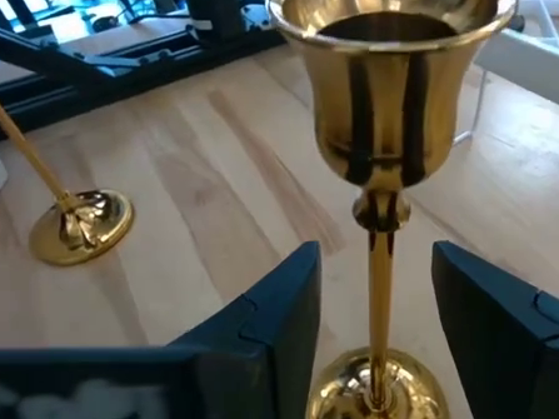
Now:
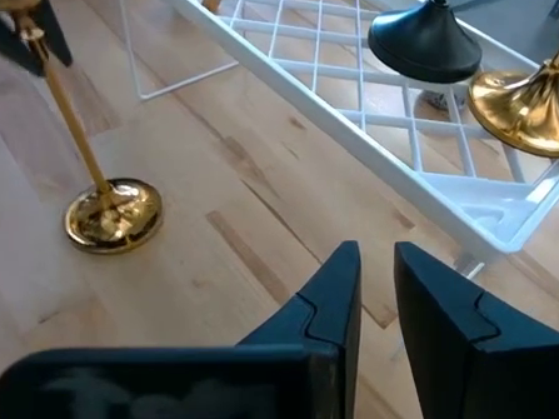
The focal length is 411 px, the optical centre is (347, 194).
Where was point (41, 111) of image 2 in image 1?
[246, 228]
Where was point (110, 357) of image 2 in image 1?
on the gripper
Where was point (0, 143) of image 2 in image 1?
[205, 278]
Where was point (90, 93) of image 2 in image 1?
[298, 196]
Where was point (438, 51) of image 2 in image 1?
out of view
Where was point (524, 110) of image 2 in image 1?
out of view
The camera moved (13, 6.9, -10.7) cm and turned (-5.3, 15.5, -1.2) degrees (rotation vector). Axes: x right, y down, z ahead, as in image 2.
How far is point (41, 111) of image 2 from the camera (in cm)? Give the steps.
In image 1: (246, 228)
Lens distortion: small
Without the rotation = (246, 228) rotated by (5.3, -15.5, 1.2) degrees = (116, 188)
Disparity in y = 188 - 111 = 77 px
Pixels from centre = 188 - 194 = -6 px
Depth = (focal length * move down - pixels from centre * move ahead) / disparity = (411 * 6.9 - (-6) * (-10.7)) / 77 = (2835.9 - 64.2) / 77 = 2771.7 / 77 = 36.0 cm
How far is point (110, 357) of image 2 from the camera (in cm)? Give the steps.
In image 1: it moves with the camera, so can't triangulate
Depth: about 3.5 cm
